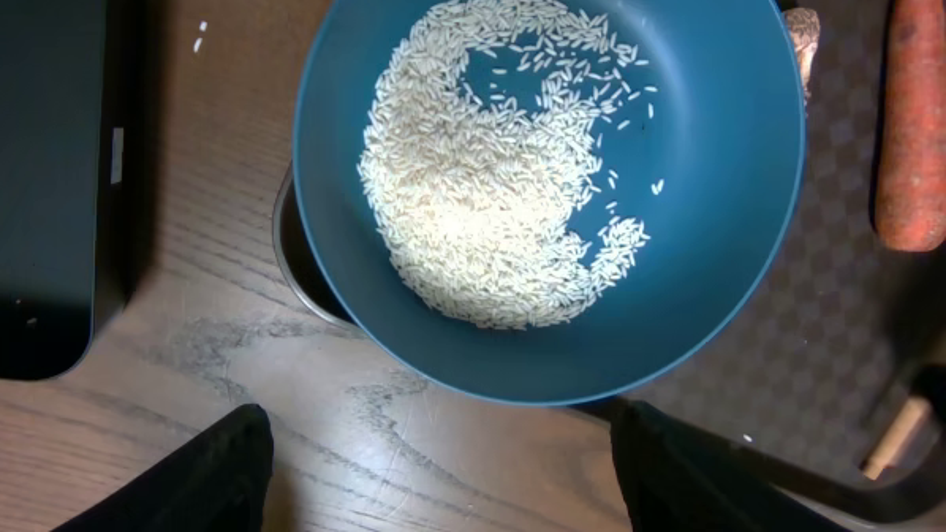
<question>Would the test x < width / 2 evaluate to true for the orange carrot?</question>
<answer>no</answer>
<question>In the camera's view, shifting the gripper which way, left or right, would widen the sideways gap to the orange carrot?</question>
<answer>left</answer>
